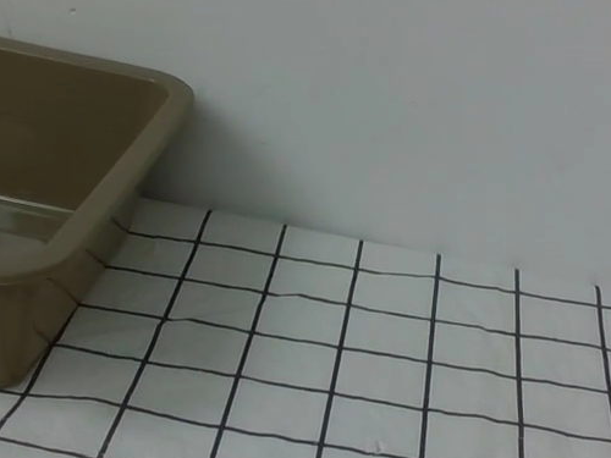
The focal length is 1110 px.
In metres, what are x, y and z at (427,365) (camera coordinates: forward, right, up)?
(0.591, 0.065, -0.074)

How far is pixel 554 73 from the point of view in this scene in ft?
2.029

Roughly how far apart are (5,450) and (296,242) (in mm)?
245

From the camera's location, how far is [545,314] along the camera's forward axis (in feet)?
2.120

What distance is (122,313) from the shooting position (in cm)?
60.3

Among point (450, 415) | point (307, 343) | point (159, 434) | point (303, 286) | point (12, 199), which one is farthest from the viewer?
point (12, 199)

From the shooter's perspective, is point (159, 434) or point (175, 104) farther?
point (175, 104)

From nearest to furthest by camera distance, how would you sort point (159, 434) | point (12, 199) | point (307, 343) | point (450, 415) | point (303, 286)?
point (159, 434) → point (450, 415) → point (307, 343) → point (303, 286) → point (12, 199)

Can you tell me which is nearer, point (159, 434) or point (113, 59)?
point (159, 434)

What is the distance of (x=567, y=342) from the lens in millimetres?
623

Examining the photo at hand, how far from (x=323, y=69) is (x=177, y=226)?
13.4cm

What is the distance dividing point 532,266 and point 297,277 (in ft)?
0.486

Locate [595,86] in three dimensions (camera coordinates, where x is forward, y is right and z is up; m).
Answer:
(0.617, 0.160, 0.078)

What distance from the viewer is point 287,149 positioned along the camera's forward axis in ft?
2.221

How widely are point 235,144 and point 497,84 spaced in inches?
6.41

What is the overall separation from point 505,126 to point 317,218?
0.434ft

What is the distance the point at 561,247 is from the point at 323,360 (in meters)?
0.180

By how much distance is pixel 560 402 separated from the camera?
1.894ft

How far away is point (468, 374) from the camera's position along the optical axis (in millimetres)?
588

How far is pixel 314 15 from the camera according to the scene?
0.631 meters

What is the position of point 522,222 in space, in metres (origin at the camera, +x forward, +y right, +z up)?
(0.669, 0.131, 0.004)

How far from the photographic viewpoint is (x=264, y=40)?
64.4 centimetres
